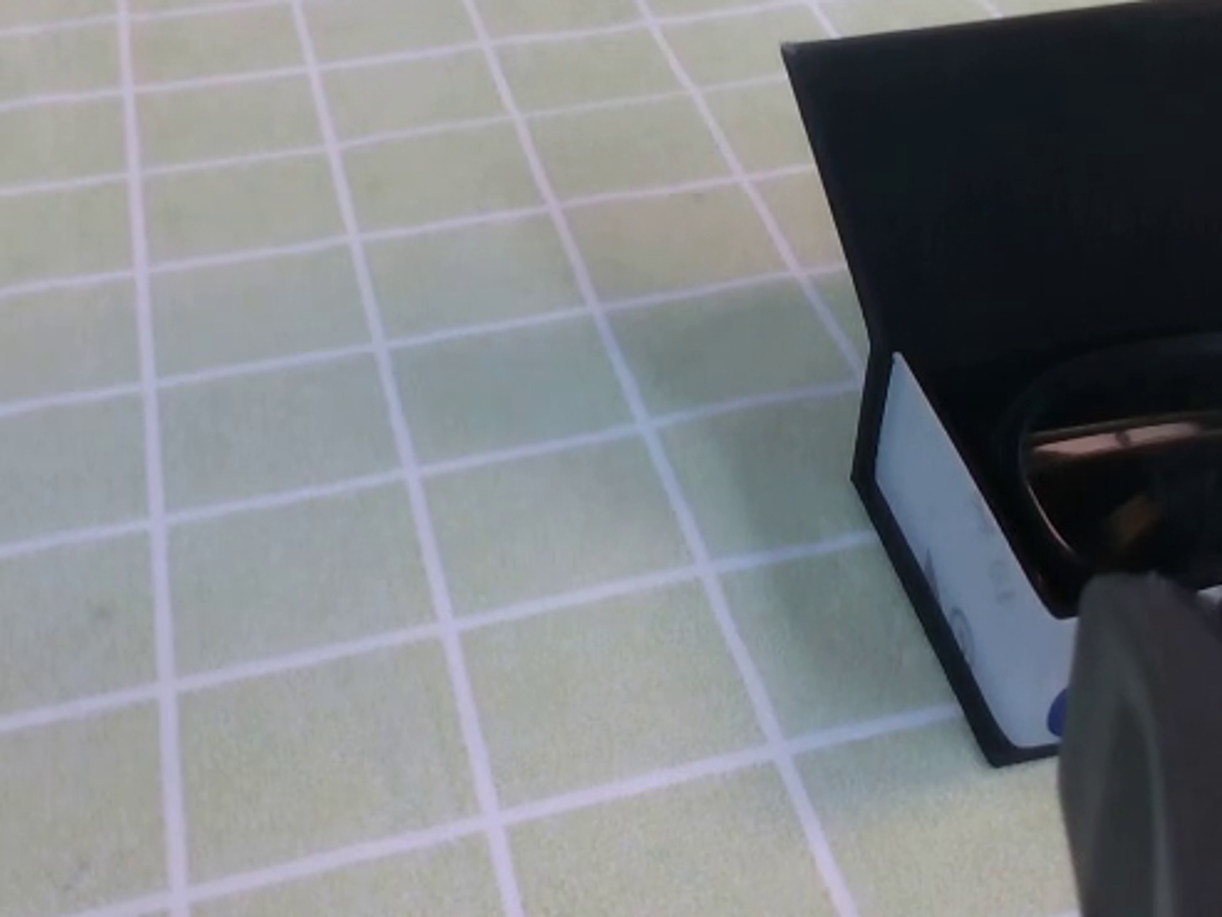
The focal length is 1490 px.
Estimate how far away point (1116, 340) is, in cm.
25.8
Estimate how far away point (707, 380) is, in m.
0.318
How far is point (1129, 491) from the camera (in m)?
0.253
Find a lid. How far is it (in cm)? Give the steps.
Pixel: (1183, 164)
Endpoints: (1101, 7), (1141, 334)
Size in the image = sqrt((1141 - 1101)**2 + (334 - 7)**2) = 329 px
Real size ~ 5.6 cm
Distance = focal length * real size / size in the image = 1490 * 5.6 / 329 = 25.4 cm
